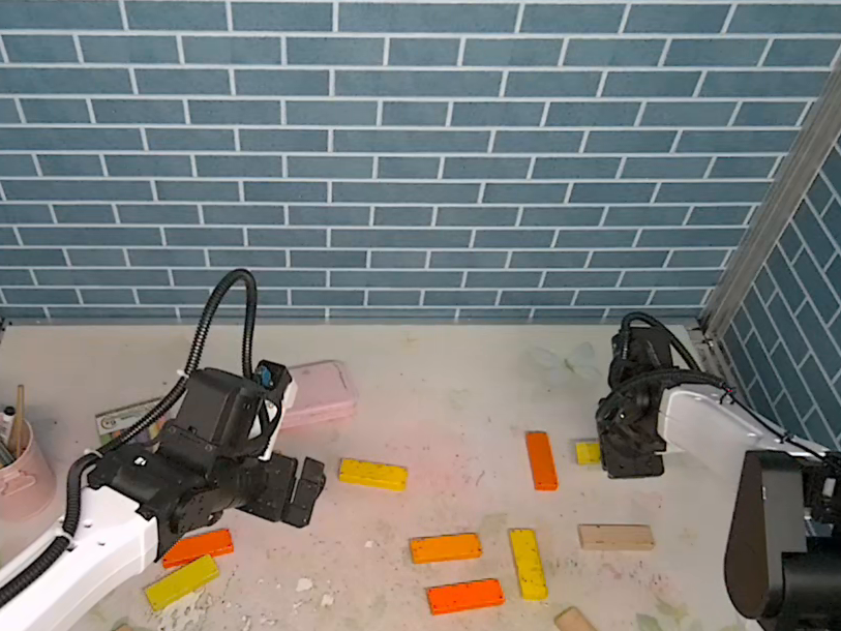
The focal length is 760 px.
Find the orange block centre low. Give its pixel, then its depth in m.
(471, 594), 0.938 m
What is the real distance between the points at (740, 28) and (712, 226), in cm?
30.2
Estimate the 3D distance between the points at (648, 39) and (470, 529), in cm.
64.3
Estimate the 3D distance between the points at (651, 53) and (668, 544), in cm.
61.9
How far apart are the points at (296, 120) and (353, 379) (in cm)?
38.5
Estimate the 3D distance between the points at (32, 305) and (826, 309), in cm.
116.9
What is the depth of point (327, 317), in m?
1.275
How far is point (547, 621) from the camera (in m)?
0.924
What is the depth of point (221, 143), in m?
1.020
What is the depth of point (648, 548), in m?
0.985
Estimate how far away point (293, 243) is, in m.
1.147
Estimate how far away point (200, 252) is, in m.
1.167
